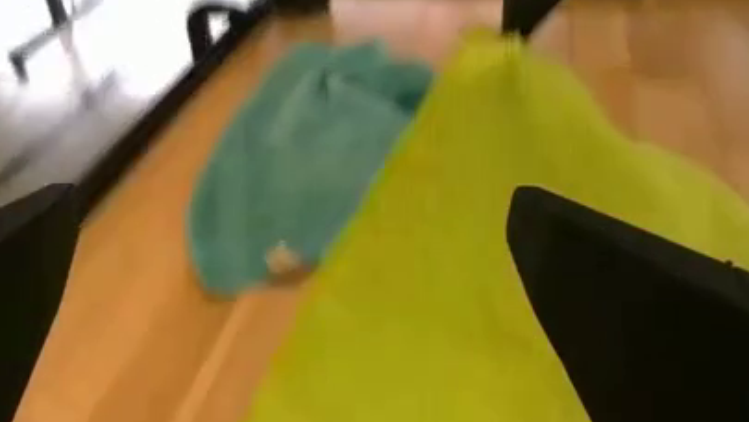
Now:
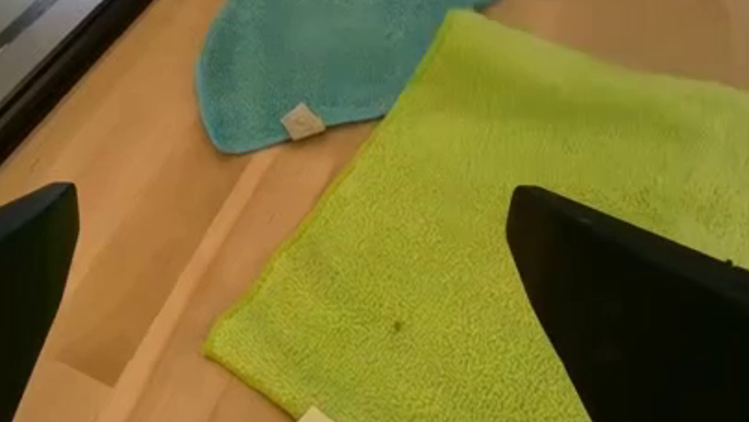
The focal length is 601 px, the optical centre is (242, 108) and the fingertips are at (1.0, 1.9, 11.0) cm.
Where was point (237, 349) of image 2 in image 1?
out of view
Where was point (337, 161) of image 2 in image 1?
[314, 294]
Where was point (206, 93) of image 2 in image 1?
[195, 238]
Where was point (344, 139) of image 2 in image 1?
[318, 272]
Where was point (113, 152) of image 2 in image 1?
[109, 299]
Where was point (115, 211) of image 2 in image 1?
[113, 360]
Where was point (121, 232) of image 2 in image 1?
[119, 375]
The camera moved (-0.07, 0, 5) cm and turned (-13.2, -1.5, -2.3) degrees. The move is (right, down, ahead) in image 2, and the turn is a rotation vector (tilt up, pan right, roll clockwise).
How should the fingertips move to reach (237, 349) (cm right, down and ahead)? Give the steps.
Same point in image 1: out of view, so can't triangulate
Depth ~ 25.8 cm
Right of the camera = (x - centre x) * depth / focal length = (237 - 242) * 25.8 / 601 = -0.2 cm
Down from the camera = (y - centre y) * depth / focal length = (349 - 108) * 25.8 / 601 = 10.3 cm
Offset = (right, down, depth) - fingertips = (-0.2, 10.3, 25.8) - (1.0, 1.9, 11.0) = (-1.2, 8.4, 14.8) cm
Would the fingertips close on that exact spot? no
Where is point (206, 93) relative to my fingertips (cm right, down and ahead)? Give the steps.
Same point in image 1: (195, 238)
Lens distortion: small
With the camera's turn undone = (195, 238) rotated by (13.2, 1.5, 2.3) degrees = (209, 96)
Shift in x = 209 - 206 = 3 px, too small to triangulate
Depth ~ 37.4 cm
Right of the camera = (x - centre x) * depth / focal length = (206 - 242) * 37.4 / 601 = -2.2 cm
Down from the camera = (y - centre y) * depth / focal length = (93 - 108) * 37.4 / 601 = -0.9 cm
Offset = (right, down, depth) - fingertips = (-2.2, -0.9, 37.4) - (1.0, 1.9, 11.0) = (-3.2, -2.8, 26.4) cm
Would the fingertips close on that exact spot? no
